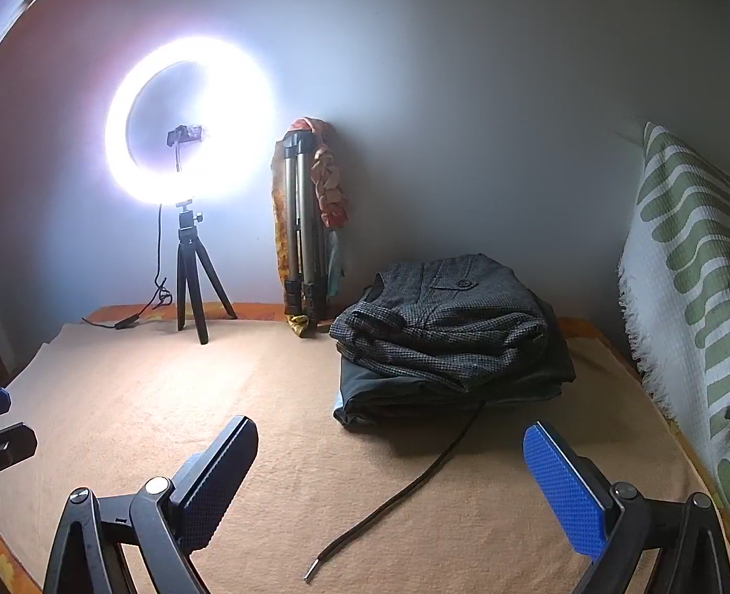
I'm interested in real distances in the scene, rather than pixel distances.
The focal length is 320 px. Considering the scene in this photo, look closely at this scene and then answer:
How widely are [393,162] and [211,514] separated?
510 mm

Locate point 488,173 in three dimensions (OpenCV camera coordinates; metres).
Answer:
(0.197, -0.203, 0.477)

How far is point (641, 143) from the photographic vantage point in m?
0.394

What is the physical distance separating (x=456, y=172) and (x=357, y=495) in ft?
1.532

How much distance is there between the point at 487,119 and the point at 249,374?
0.516 metres

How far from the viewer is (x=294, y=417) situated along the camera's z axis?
0.331 metres

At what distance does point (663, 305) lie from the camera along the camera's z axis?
332 mm

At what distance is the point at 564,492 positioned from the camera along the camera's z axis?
0.067 meters

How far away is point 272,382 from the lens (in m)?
0.384

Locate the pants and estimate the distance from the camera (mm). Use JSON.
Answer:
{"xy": [443, 323], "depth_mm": 321}

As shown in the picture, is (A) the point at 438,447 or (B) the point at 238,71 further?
(B) the point at 238,71

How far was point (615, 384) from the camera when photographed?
350 mm

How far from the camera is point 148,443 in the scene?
10.94 inches

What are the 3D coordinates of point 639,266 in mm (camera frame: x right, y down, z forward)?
(437, -60, 386)

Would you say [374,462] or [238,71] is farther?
[238,71]

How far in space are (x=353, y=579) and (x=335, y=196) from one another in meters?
0.468

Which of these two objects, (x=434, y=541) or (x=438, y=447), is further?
(x=438, y=447)

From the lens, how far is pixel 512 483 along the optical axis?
242mm
